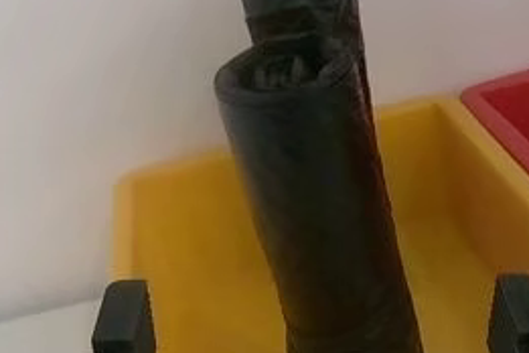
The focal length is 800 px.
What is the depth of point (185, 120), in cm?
42.0
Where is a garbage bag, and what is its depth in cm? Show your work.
Pixel: (331, 258)
Opposite edges: (271, 266), (394, 234)
Span in the image = √((394 − 271)² + (266 − 234)²) = 127 px
Real span ≈ 4.1 cm
Distance = focal length × real span / span in the image = 800 × 4.1 / 127 = 25.8 cm
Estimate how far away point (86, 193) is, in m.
0.43
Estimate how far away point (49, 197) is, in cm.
43.0
